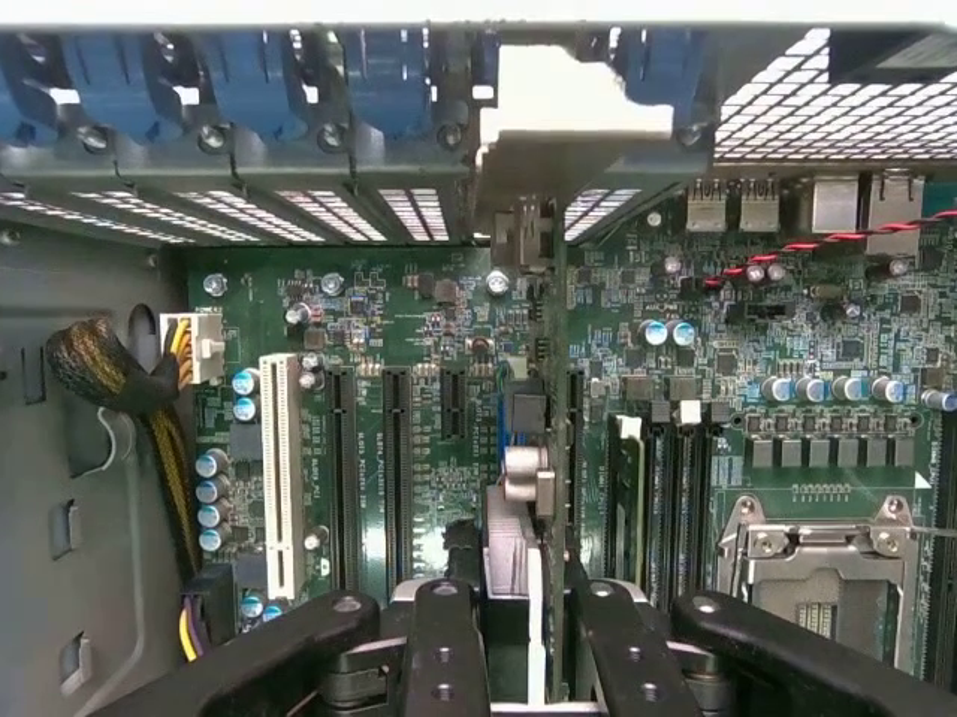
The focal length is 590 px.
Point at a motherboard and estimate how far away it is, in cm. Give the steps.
Pixel: (755, 414)
Edges: (196, 395), (940, 444)
Size in pixels = √((940 - 196)² + (444 - 395)²) = 746 px
Real size ≈ 27.4 cm
Distance = focal length × real size / size in pixels = 590 × 27.4 / 746 = 21.7 cm
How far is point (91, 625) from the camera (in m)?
0.168
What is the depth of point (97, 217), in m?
0.134
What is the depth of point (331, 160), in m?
0.101
